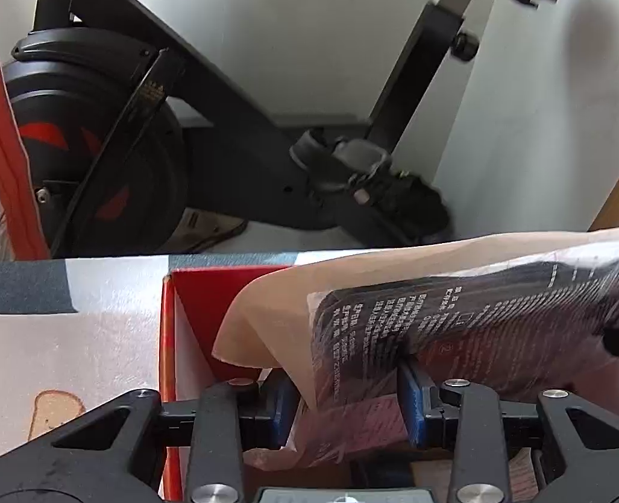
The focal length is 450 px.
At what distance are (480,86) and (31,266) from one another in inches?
38.21

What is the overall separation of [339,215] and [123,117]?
0.454 meters

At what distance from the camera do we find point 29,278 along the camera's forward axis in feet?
1.068

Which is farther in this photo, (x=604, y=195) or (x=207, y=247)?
(x=207, y=247)

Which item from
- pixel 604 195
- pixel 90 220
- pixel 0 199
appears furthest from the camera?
pixel 90 220

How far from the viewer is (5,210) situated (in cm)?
48.3

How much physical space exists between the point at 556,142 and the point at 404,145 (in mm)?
470

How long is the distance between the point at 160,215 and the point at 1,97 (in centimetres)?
38.3

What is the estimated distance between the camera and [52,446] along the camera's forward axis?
68mm

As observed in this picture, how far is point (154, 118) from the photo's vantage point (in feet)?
2.123

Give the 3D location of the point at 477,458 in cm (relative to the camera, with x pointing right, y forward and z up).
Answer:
(2.7, 6.6, -3.5)

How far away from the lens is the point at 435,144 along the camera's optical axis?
1.132m

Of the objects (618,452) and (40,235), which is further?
(40,235)

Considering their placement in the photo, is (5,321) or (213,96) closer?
(5,321)

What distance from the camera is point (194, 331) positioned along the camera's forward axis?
0.667ft

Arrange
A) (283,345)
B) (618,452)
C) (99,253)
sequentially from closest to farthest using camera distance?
1. (618,452)
2. (283,345)
3. (99,253)

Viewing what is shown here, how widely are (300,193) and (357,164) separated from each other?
0.266 m

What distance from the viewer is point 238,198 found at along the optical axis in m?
0.841

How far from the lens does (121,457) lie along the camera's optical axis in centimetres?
6.6

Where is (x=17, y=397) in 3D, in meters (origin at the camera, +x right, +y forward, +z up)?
(-0.204, 0.251, -0.098)

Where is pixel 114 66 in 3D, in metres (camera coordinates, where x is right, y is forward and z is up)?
(-0.290, 0.578, 0.269)

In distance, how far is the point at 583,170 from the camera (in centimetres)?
63.8

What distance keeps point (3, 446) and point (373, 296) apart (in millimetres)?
269
